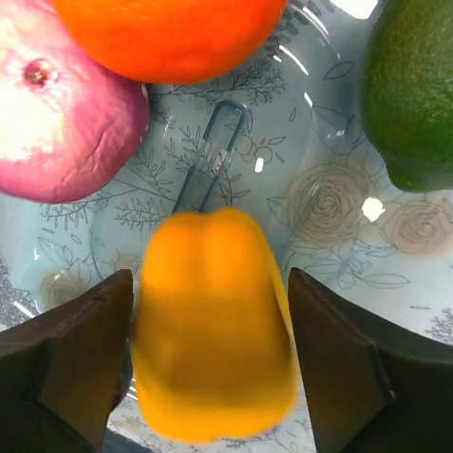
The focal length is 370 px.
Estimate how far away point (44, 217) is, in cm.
21.7
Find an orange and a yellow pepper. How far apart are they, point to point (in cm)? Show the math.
Orange: pixel (153, 41), depth ≈ 9.5 cm
Yellow pepper: pixel (214, 358), depth ≈ 13.2 cm
Offset across the image ≈ 9.6 cm
Depth offset = 13.2 − 9.5 = 3.7 cm
Total distance = √(offset across the image² + depth offset²) = √(9.6² + 3.7²) = 10.3 cm
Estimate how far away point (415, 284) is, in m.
0.177
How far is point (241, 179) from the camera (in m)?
0.177
